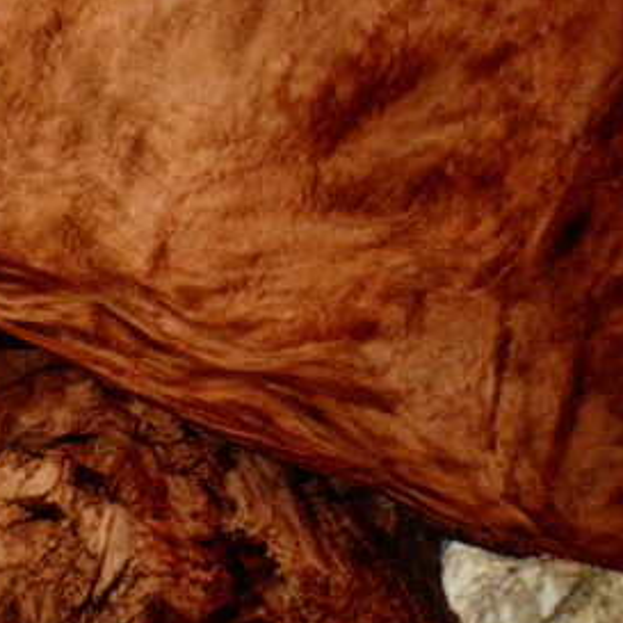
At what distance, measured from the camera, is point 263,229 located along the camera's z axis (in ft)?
22.5

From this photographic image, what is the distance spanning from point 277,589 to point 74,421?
4.59m

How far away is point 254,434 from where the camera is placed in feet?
38.9

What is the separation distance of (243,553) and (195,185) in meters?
9.14

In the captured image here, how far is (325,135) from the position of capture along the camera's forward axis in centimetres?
626

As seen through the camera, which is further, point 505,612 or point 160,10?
point 505,612

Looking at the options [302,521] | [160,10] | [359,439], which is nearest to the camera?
[160,10]

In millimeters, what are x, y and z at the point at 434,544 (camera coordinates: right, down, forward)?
(3072, 6192, 23187)

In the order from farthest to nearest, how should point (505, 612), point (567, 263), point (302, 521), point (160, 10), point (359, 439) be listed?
point (505, 612) → point (302, 521) → point (359, 439) → point (567, 263) → point (160, 10)

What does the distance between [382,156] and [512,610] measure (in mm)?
34477

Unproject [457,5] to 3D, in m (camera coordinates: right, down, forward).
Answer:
(1.16, -2.49, 5.94)

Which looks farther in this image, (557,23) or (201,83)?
(557,23)

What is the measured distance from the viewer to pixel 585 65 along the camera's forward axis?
6.65 meters

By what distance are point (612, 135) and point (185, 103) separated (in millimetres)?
3836

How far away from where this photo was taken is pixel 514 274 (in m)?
7.73

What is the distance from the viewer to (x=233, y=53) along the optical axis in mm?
5741

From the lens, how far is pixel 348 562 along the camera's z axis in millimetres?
15026

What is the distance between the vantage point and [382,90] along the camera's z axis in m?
6.17

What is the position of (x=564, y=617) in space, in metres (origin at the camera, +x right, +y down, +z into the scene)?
(9.34, 11.53, 34.56)

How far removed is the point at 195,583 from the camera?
42.1 feet

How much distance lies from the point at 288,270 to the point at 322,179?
1079mm

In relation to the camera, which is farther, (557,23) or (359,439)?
(359,439)

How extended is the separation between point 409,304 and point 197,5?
3785 mm
